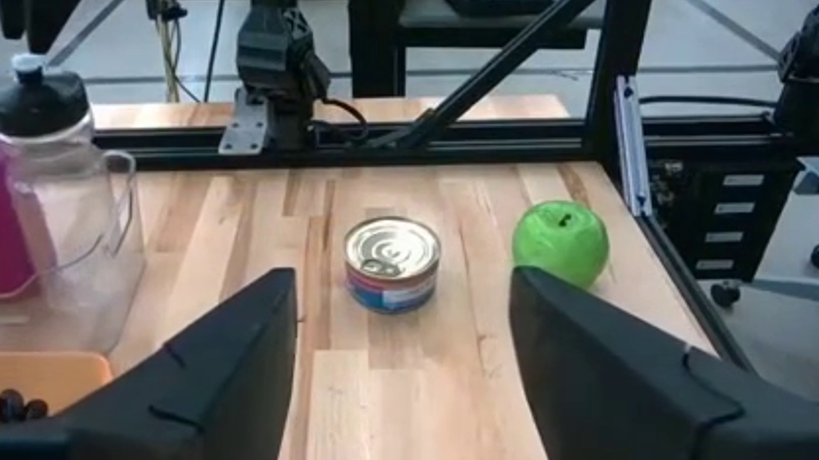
Query: If this image were spun half a turn, would the gripper appear right of the black lid?
Result: no
Query: Pushing the apple over toward the black lid: left or right, camera view?
Result: left
Query: Pushing the apple from its right side in the image, would it travel toward the middle or the edge of the photo?
Result: the middle
Query: Scanning the photo bottom row first and moving up, which gets encountered earlier, the black lid or the apple?
Result: the apple
